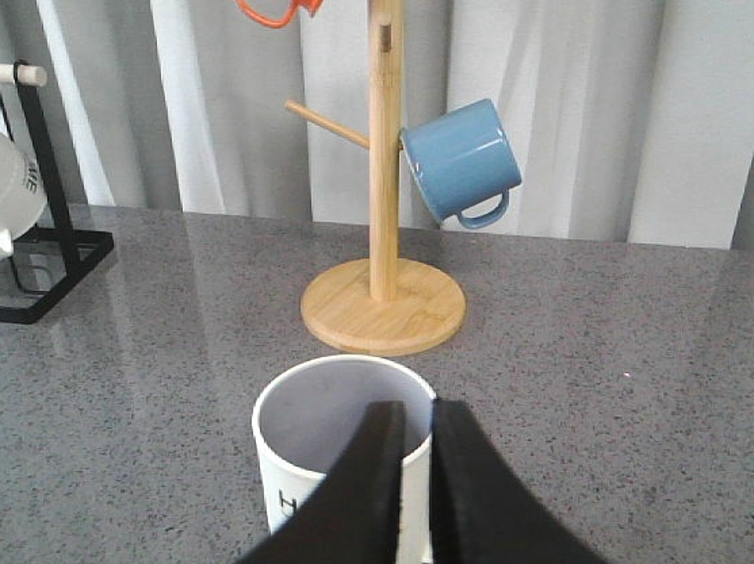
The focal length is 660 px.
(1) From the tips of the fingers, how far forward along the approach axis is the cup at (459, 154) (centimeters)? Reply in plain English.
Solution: Roughly 36 centimetres.
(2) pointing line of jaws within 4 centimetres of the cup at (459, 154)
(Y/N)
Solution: Y.
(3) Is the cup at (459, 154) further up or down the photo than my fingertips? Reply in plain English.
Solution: In the photo, the cup at (459, 154) appears further up.
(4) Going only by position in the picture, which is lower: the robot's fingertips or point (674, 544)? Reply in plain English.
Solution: Point (674, 544) is lower in the picture.
